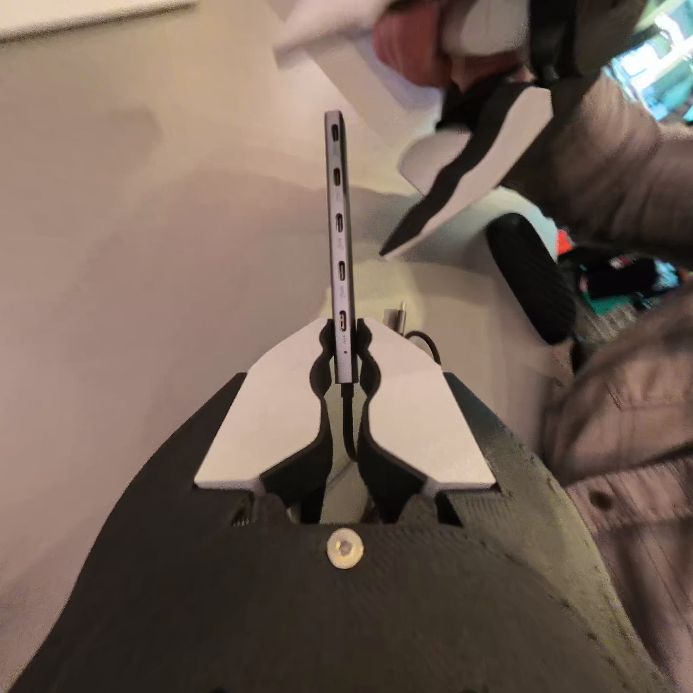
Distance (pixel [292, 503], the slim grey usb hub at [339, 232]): 0.101 m
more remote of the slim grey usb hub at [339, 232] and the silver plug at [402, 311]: the silver plug
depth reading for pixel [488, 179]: 0.143 m
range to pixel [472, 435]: 0.073 m
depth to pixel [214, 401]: 0.083 m
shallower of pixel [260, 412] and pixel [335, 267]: pixel [260, 412]
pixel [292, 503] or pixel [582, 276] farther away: pixel [582, 276]
